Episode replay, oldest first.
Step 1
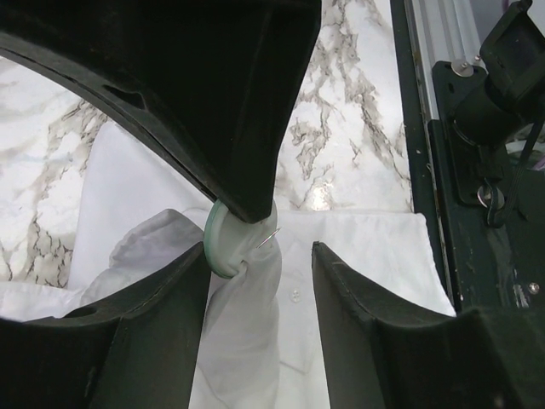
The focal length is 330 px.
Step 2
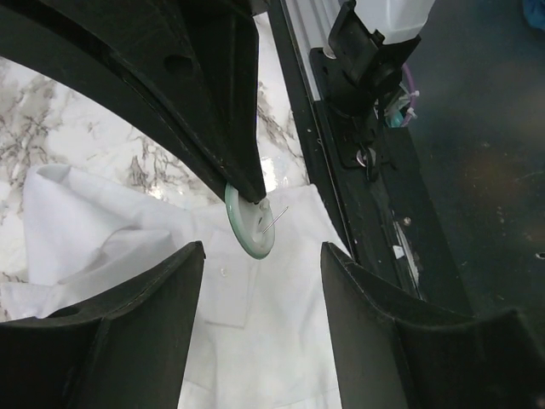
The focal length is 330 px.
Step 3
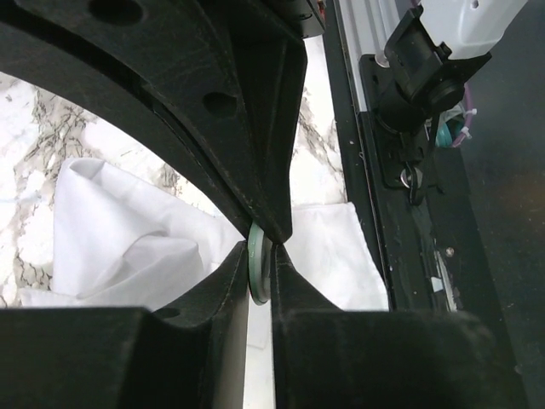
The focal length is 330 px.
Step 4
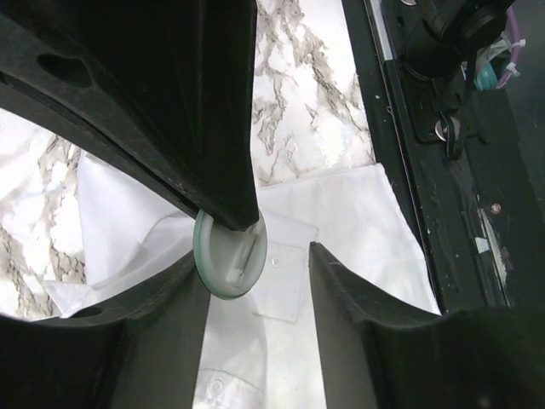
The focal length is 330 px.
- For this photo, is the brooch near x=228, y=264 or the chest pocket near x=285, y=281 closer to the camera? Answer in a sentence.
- Between the chest pocket near x=285, y=281 and the brooch near x=228, y=264, the nearer to the camera turns out to be the brooch.
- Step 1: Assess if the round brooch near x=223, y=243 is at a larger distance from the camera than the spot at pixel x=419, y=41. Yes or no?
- no
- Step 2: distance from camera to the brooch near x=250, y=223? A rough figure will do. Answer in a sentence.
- From where the picture was taken, the brooch near x=250, y=223 is about 15 centimeters away.
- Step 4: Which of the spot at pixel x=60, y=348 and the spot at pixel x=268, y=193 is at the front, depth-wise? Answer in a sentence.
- From the camera's viewpoint, the closer of the spot at pixel x=60, y=348 and the spot at pixel x=268, y=193 is the spot at pixel x=60, y=348.
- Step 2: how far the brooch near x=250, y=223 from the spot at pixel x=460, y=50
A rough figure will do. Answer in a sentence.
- The distance from the brooch near x=250, y=223 to the spot at pixel x=460, y=50 is 58 centimeters.
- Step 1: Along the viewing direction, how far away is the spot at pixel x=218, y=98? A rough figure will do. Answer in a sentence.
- The camera is separated from the spot at pixel x=218, y=98 by 9 centimeters.
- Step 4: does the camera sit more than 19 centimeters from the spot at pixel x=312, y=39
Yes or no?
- yes
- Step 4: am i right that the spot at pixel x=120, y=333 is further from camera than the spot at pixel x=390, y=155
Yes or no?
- no
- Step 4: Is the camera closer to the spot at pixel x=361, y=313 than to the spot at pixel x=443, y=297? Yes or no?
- yes
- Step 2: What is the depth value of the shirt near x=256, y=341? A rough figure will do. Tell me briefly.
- The shirt near x=256, y=341 is at a depth of 35 centimeters.
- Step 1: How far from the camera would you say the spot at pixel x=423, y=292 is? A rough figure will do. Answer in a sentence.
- Seen from the camera, the spot at pixel x=423, y=292 lies at a depth of 31 centimeters.
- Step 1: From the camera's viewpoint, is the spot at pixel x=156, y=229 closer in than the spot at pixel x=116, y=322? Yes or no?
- no
